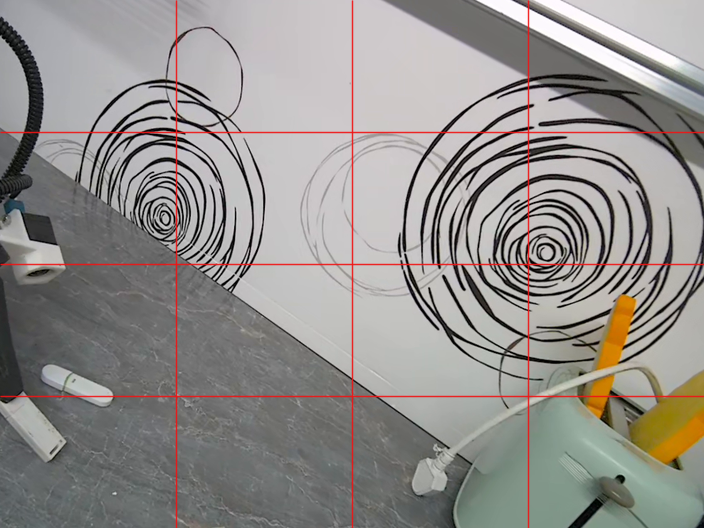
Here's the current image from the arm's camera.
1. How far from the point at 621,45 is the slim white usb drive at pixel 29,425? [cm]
59.0 centimetres.
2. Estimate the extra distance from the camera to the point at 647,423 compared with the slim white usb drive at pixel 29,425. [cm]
20.9 centimetres.
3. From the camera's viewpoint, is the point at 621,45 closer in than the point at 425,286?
Yes.
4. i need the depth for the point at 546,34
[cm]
52.5 centimetres.
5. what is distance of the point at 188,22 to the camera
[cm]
64.1 centimetres.
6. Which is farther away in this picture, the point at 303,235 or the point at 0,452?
The point at 303,235.
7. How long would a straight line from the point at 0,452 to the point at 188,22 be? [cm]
55.5 centimetres.
